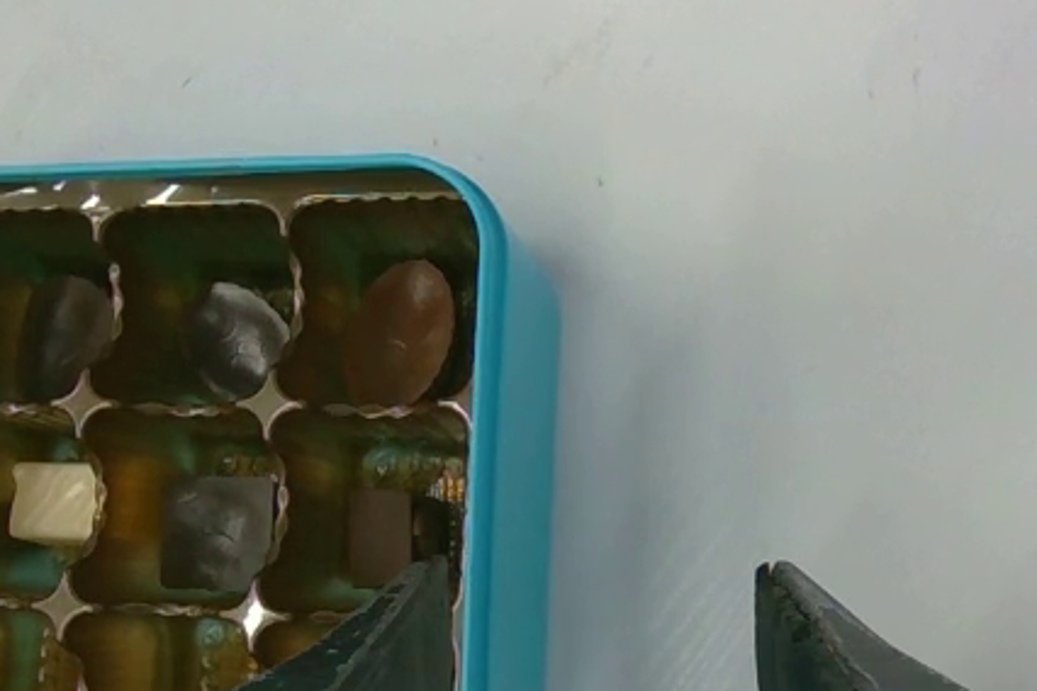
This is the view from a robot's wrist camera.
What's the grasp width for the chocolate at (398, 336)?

2.5 cm

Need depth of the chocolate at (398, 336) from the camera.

23.6 cm

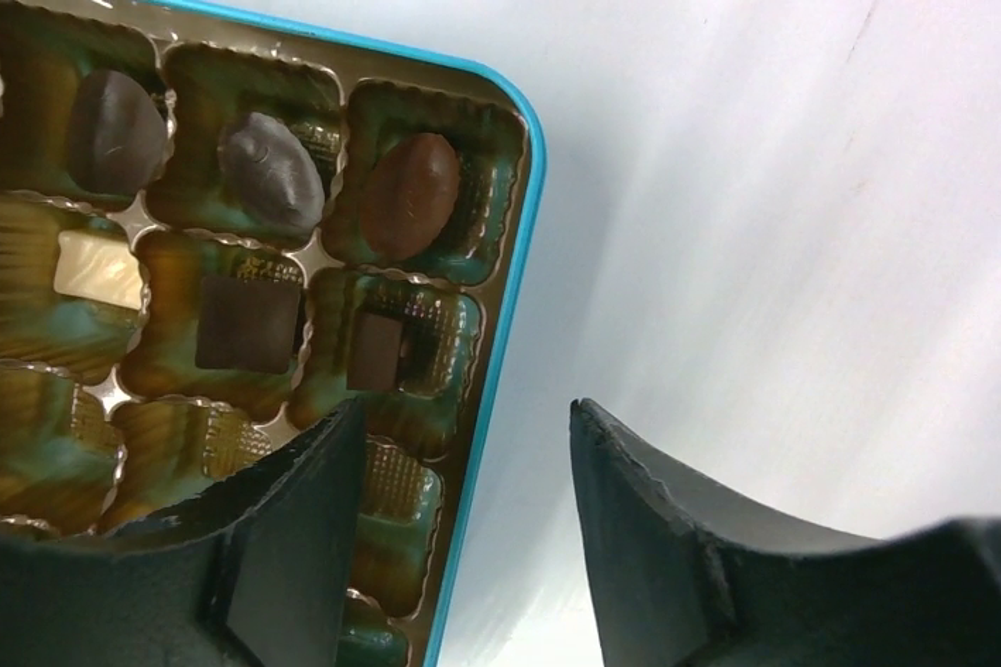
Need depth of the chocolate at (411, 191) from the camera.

15.9 cm

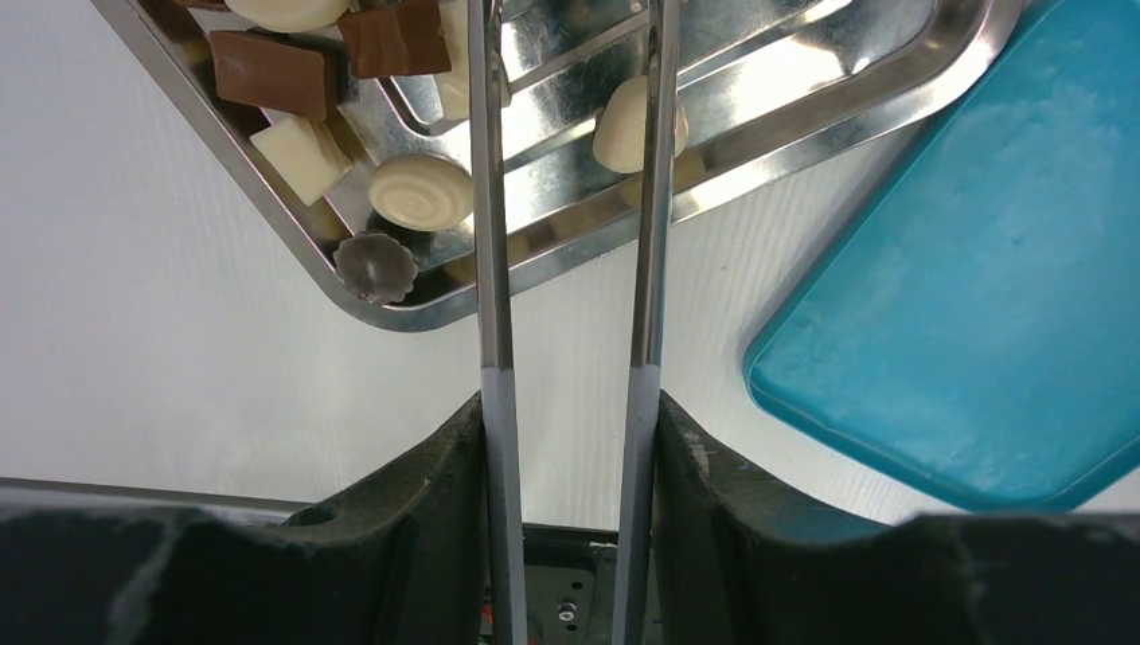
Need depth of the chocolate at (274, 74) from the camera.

18.2 cm

